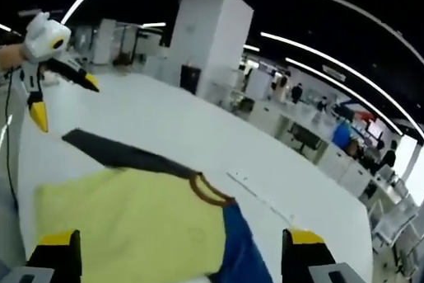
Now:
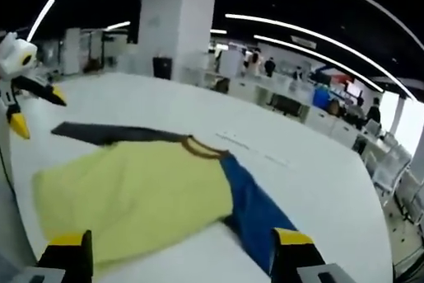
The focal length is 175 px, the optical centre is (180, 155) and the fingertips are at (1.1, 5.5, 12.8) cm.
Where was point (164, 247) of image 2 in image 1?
out of view
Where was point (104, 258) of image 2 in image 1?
out of view
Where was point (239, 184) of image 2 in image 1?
[235, 239]
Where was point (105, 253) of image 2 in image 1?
out of view
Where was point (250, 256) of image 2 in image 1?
out of view
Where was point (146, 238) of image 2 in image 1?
[132, 280]
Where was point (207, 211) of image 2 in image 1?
[196, 263]
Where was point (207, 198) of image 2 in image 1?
[198, 249]
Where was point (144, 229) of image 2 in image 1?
[132, 271]
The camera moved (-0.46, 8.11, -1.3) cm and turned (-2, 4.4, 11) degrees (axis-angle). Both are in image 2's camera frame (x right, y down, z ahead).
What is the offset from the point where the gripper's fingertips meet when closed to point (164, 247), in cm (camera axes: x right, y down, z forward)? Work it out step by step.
Same point in image 1: out of view, so can't triangulate
Estimated depth ≈ 22.6 cm
Right of the camera ≈ -2.3 cm
Down from the camera ≈ 13.2 cm
From the fingertips = (right, down, depth) − fingertips = (-2.3, 13.2, 22.6) − (1.1, 5.5, 12.8) = (-3.4, 7.7, 9.8) cm
Between the fingers? no
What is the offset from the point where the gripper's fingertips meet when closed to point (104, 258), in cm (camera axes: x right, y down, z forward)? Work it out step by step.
Same point in image 1: out of view, so can't triangulate
Estimated depth ≈ 18.2 cm
Right of the camera ≈ -9.7 cm
Down from the camera ≈ 13.3 cm
From the fingertips = (right, down, depth) − fingertips = (-9.7, 13.3, 18.2) − (1.1, 5.5, 12.8) = (-10.8, 7.8, 5.4) cm
Between the fingers? no
